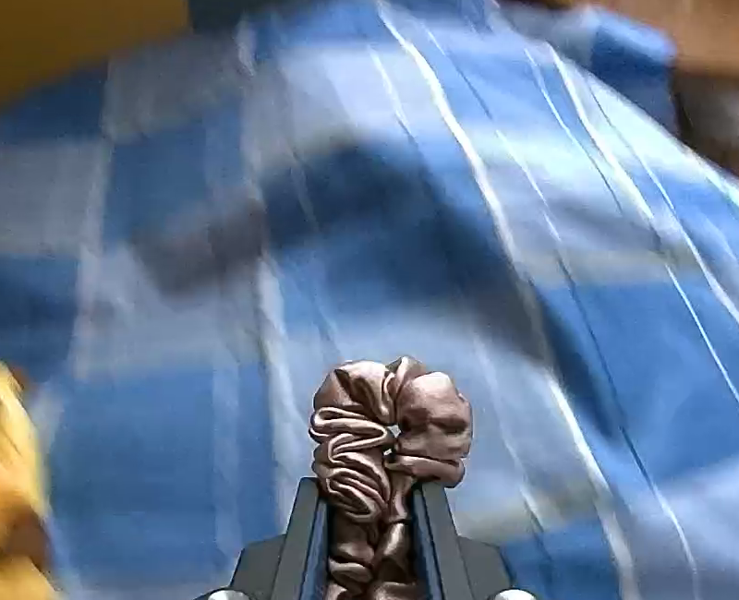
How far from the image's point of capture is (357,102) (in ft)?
1.53

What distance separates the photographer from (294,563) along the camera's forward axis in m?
0.09

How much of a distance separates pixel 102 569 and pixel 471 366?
25.8 centimetres

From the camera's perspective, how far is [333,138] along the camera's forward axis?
1.460 feet

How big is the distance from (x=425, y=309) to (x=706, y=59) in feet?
1.93

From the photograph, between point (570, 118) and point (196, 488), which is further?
point (570, 118)

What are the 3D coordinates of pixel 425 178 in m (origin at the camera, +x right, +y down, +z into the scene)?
(0.041, -0.090, 0.413)

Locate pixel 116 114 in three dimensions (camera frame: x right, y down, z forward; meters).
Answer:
(-0.287, -0.217, 0.581)

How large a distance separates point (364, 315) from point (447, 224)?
87 mm

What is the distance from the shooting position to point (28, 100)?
23.03 inches

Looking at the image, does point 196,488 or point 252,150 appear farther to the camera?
point 252,150

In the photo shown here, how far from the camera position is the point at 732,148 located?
2.425 feet

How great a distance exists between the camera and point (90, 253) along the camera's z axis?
0.48 meters

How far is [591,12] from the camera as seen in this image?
70.2 centimetres

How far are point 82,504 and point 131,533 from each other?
0.04 meters

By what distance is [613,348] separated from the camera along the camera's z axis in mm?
350

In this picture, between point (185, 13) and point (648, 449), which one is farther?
point (185, 13)
